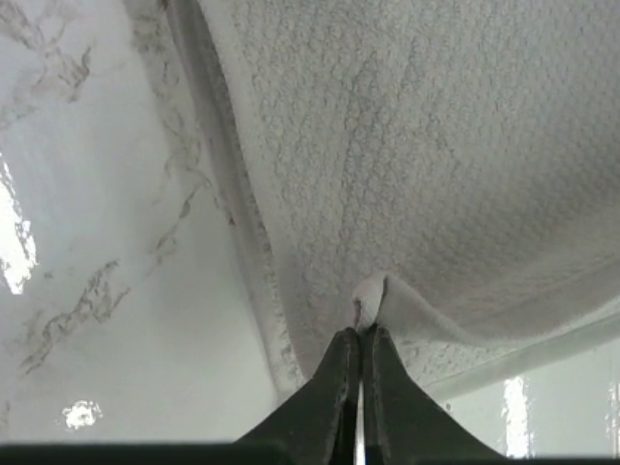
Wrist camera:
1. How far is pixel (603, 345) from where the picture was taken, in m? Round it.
It's 0.24m away.
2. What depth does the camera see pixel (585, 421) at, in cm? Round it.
Maybe 25cm.
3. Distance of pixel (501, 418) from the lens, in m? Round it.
About 0.23m.
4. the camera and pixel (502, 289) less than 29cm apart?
yep
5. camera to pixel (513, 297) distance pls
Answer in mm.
About 189mm from the camera.
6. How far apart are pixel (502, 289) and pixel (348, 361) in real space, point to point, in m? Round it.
I get 0.09m.
